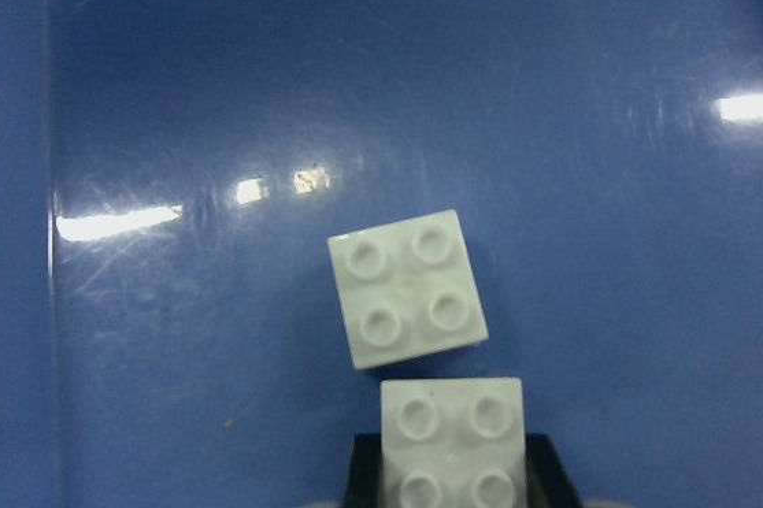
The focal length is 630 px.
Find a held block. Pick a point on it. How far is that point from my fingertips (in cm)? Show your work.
Where the fingertips would meet: at (452, 478), depth ≈ 16.0 cm
Held block: at (452, 455), depth ≈ 14.1 cm
Ahead = object depth − fingertip depth = 14.1 − 16.0 = -1.9 cm
Right of the fingertips ≈ -0.1 cm
Down from the fingertips ≈ -1.2 cm
Distance = √(ahead² + right² + down²) = √((-1.9)² + (-0.1)² + (-1.2)²) = 2.2 cm
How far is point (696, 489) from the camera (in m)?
0.15
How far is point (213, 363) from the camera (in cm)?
16.4
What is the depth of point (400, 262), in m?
0.15
